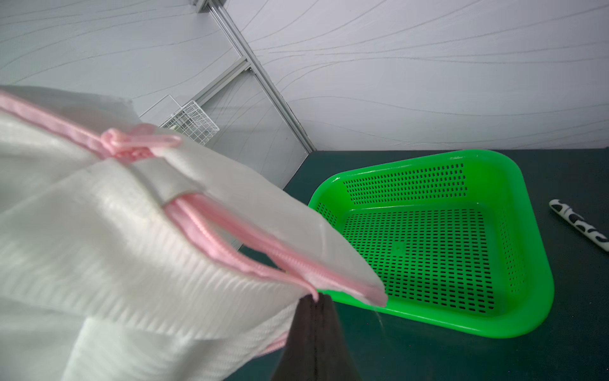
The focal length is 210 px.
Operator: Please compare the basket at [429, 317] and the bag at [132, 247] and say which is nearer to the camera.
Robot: the bag
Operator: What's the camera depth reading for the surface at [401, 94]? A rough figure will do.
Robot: about 0.52 meters
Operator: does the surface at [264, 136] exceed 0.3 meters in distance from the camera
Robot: yes
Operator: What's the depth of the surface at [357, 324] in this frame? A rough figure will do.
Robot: about 0.38 meters
